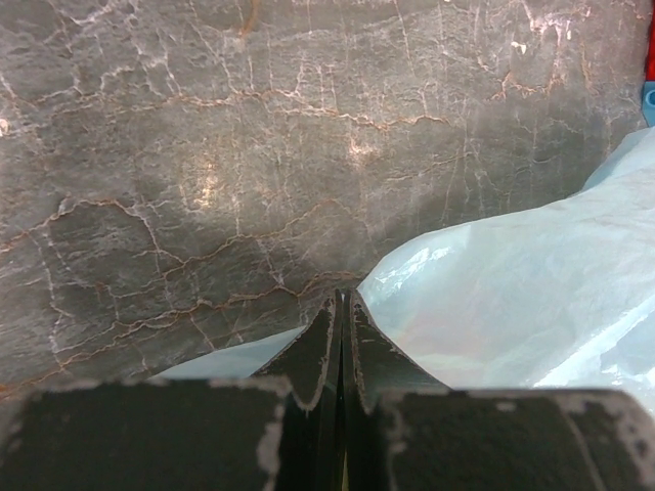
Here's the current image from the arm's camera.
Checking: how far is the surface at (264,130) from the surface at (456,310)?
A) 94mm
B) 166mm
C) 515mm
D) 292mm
A
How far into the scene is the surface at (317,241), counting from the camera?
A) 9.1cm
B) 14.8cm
B
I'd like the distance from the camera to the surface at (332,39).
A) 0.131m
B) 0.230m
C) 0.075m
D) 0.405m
A
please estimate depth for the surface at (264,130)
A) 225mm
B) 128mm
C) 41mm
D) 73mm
B
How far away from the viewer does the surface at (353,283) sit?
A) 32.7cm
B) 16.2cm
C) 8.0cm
B
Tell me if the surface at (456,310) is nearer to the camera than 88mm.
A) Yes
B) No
B
